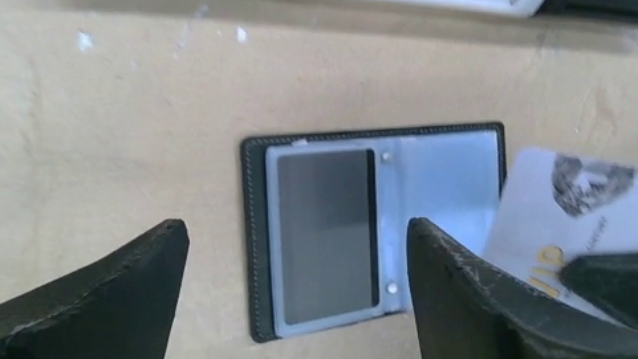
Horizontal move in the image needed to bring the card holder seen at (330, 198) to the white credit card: right.
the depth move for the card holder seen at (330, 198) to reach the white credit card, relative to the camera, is closer
